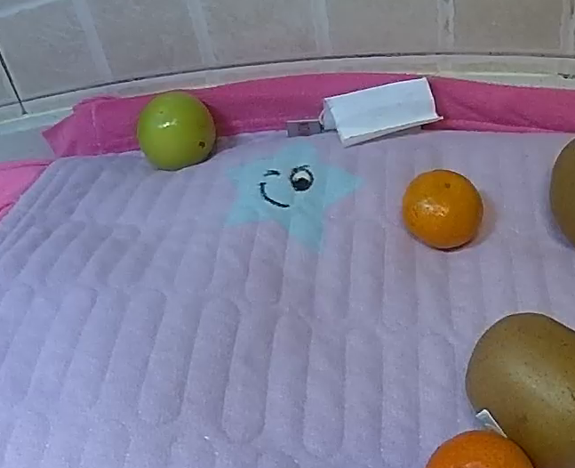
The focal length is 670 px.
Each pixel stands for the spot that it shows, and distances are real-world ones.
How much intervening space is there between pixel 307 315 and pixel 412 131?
0.499 ft

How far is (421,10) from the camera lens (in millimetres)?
384

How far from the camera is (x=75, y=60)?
1.431 ft

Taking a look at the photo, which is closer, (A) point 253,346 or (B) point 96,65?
(A) point 253,346

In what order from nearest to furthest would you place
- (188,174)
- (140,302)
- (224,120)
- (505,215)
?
(140,302)
(505,215)
(188,174)
(224,120)

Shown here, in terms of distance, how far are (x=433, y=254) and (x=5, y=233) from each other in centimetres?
21.3

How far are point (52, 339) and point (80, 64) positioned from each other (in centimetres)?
24.8

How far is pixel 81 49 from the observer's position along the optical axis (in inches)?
16.93

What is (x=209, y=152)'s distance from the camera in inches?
15.64

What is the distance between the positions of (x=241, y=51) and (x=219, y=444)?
0.27 metres

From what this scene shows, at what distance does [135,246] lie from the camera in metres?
0.31

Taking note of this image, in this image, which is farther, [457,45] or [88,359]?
[457,45]

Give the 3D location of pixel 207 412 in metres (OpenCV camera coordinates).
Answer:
(-0.030, 0.064, 0.238)

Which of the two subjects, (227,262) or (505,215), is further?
(505,215)

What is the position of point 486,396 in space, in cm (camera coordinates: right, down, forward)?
(7.2, 5.8, 23.0)

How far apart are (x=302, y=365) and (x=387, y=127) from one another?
165 millimetres

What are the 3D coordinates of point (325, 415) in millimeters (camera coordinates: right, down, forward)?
(14, 69, 248)

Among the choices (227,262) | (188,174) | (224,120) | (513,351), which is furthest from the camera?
(224,120)

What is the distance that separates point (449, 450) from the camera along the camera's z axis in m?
0.21

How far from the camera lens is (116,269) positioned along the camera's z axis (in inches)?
11.55

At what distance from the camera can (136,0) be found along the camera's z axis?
1.321ft

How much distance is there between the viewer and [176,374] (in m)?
0.25

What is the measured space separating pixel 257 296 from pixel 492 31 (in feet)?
0.75
